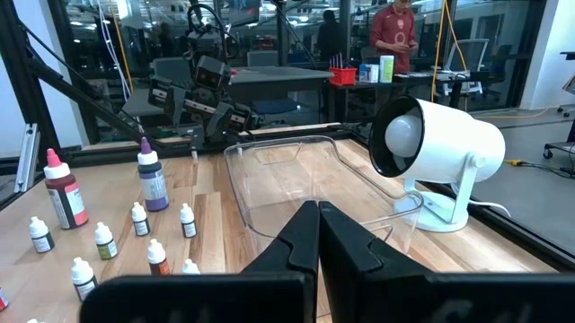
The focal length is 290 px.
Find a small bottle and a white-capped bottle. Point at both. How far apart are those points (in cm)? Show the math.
Small bottle: at (40, 236), depth ≈ 37.3 cm
White-capped bottle: at (138, 212), depth ≈ 40.0 cm
Gap across the image ≈ 11.6 cm
Depth gap = 40.0 - 37.3 = 2.7 cm
Distance = √(gap across the image² + depth gap²) = √(11.6² + 2.7²) = 11.9 cm
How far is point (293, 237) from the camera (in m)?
0.07
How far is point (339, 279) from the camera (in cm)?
7.5
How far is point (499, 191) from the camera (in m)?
2.30
